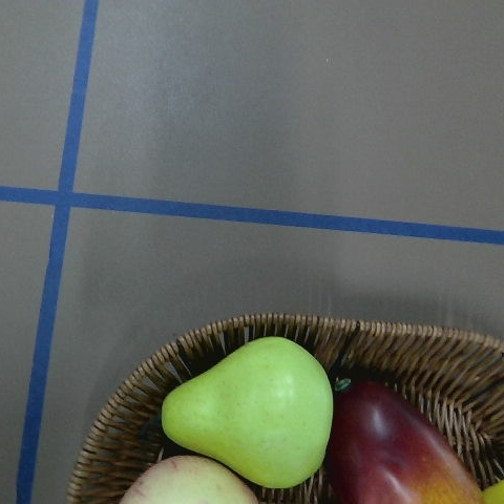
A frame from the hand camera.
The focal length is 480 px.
Which of the basket at (x=459, y=375) and the green pear at (x=256, y=414) is at the front, depth-wise? Answer: Should be the green pear.
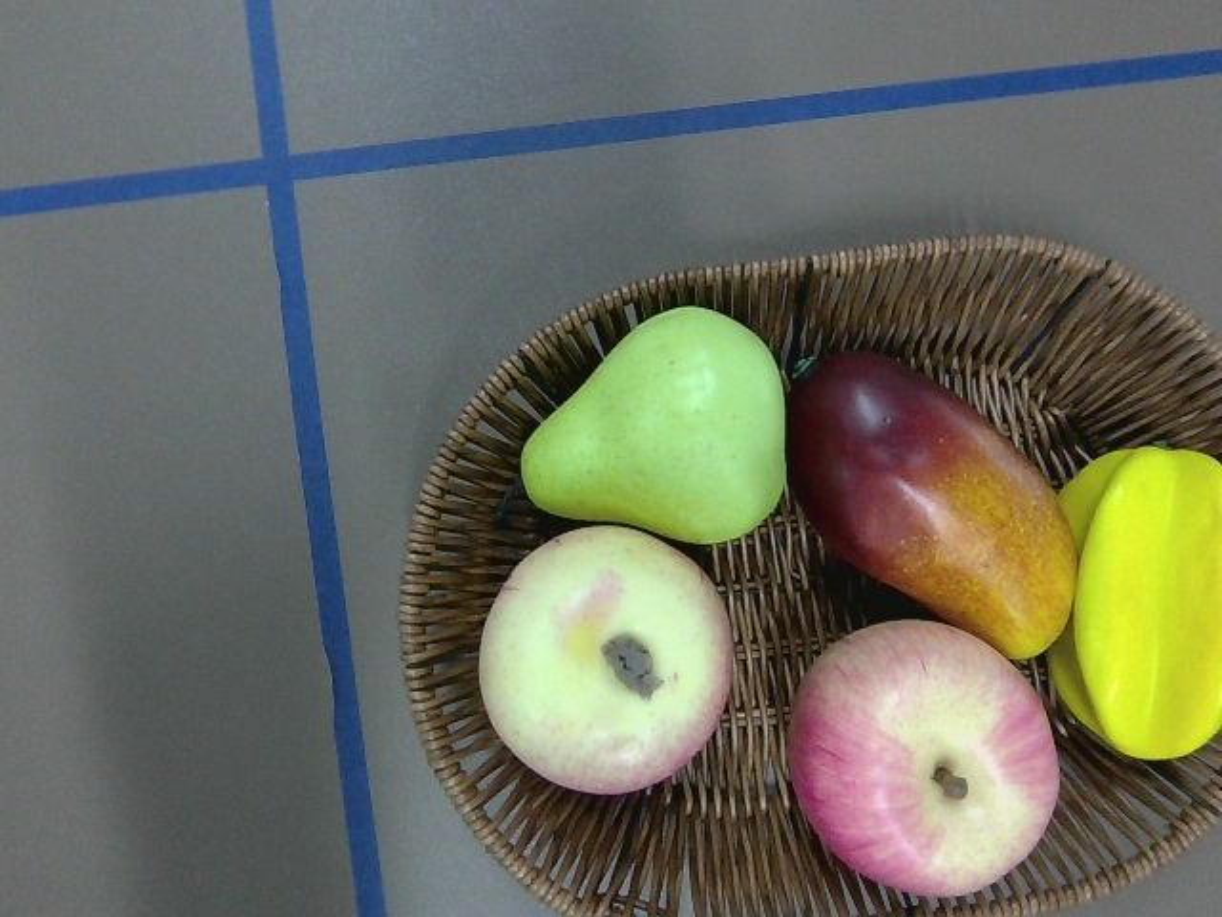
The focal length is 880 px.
Which of the basket at (x=1079, y=358) and the green pear at (x=669, y=444) is at the front, depth-wise? Answer: Should be the green pear.
